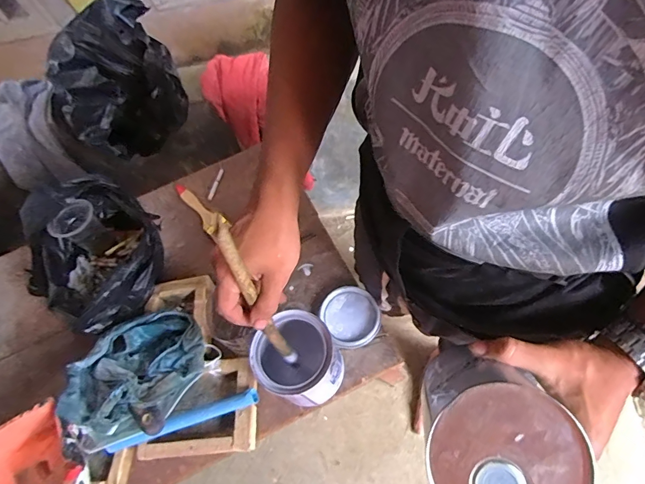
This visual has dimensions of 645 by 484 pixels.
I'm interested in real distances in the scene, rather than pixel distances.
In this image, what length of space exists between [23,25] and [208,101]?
1.888 metres

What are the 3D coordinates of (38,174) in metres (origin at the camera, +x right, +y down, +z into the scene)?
(-0.642, -0.154, 0.929)

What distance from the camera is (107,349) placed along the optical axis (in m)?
0.584

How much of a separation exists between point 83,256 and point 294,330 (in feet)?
1.311

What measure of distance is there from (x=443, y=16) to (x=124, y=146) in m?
0.639

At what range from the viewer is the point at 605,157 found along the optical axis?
0.186 metres

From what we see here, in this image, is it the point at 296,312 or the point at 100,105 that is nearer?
the point at 296,312

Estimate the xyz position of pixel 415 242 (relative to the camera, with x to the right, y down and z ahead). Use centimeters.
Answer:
(7.9, 0.0, 32.7)

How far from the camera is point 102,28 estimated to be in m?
0.717

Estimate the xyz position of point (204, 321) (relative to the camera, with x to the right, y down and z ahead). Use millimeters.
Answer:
(-183, 125, 629)

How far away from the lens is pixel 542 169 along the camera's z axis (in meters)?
0.203

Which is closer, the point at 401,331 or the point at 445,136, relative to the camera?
the point at 445,136

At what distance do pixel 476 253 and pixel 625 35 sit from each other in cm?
14.4

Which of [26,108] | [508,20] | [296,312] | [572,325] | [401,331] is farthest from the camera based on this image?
[401,331]

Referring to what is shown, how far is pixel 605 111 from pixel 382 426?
1002 mm

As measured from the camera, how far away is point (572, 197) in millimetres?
206

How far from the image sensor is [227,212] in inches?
29.00

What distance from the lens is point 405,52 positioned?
0.706 feet

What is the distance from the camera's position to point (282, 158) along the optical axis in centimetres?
35.9

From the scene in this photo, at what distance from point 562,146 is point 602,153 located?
0.059 ft

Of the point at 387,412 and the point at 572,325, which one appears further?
the point at 387,412

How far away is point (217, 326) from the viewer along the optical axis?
2.194ft

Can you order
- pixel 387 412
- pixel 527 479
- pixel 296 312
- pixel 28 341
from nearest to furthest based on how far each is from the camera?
pixel 527 479
pixel 296 312
pixel 28 341
pixel 387 412
